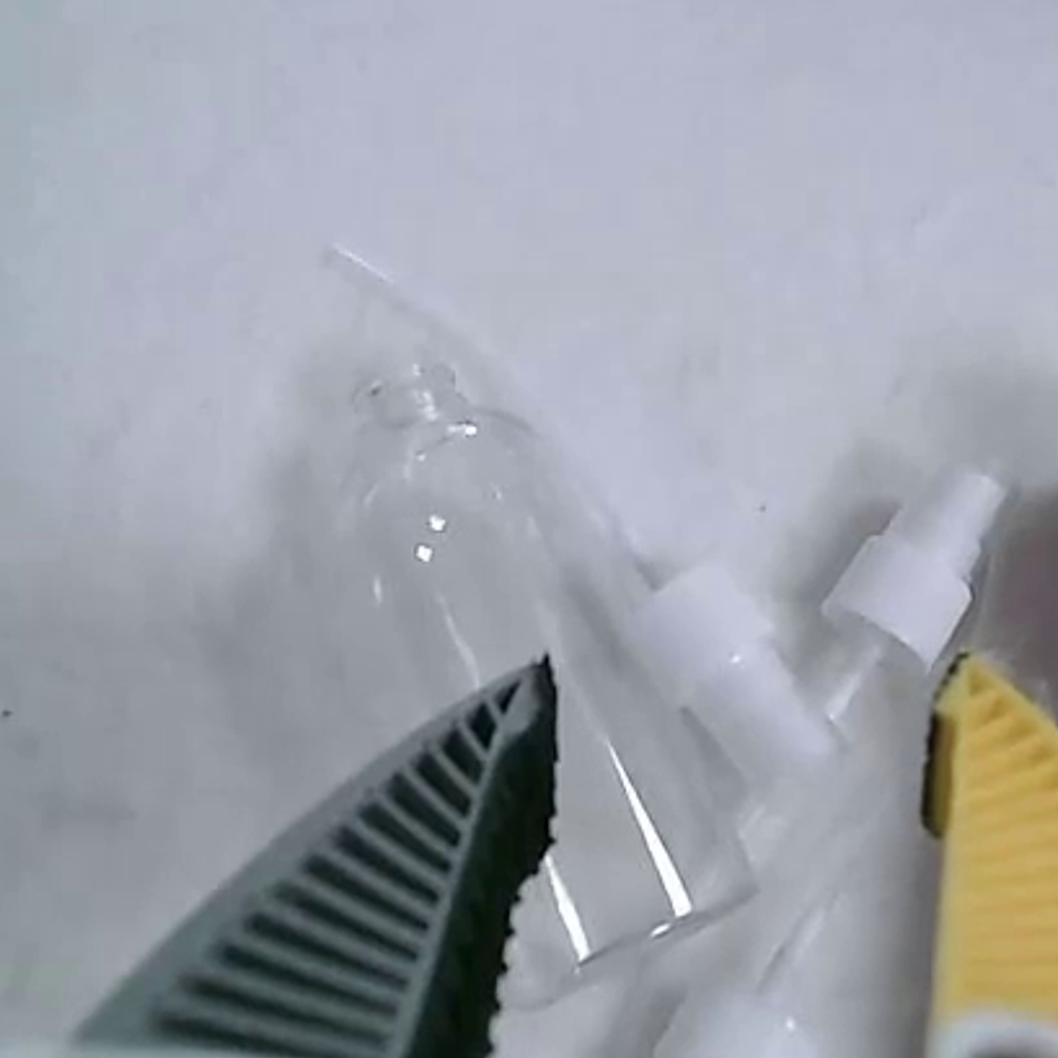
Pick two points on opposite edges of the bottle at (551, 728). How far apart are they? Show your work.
True size ≈ 12.2 cm
Edge pixels: (405, 369), (640, 947)
Apparent size = sqrt((640 - 405)^2 + (947 - 369)^2) = 624 px
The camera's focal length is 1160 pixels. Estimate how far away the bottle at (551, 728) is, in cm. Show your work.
Depth = focal length * true size / apparent size = 1160 * 12.2 / 624 = 22.7 cm
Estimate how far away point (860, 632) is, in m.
0.227
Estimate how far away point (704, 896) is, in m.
0.206
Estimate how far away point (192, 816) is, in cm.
20.2
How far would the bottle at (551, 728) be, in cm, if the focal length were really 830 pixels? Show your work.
Depth = focal length * true size / apparent size = 830 * 12.2 / 624 = 16.2 cm
